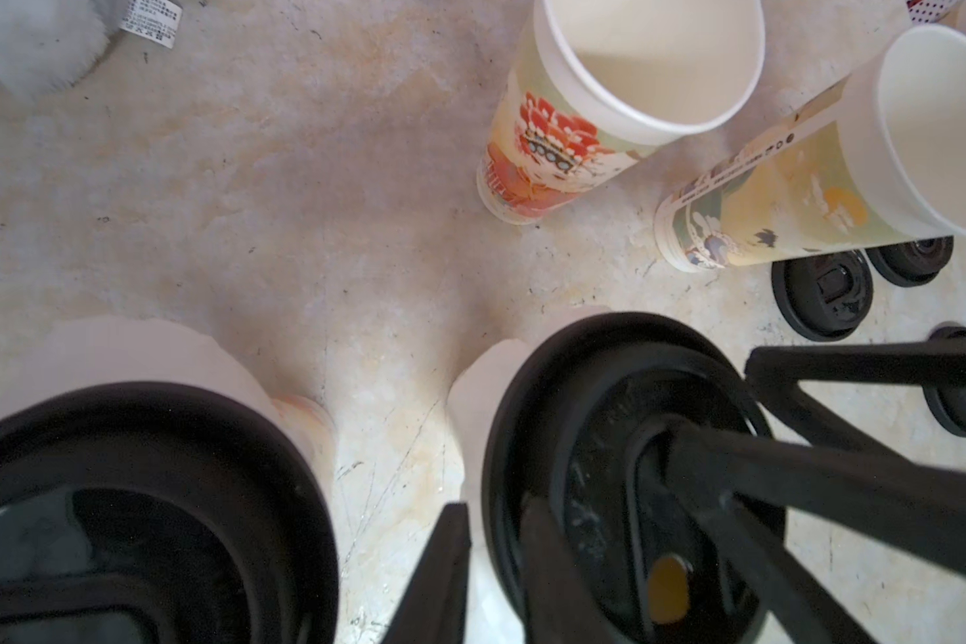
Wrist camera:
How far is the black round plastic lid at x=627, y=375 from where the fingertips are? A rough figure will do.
2 inches
